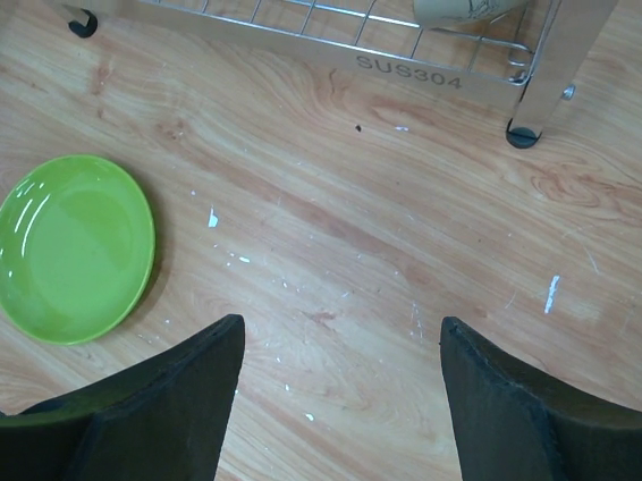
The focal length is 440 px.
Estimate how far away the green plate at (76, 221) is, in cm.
34.9
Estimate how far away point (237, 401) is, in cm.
32.6
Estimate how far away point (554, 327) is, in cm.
29.1
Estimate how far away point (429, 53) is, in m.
0.324
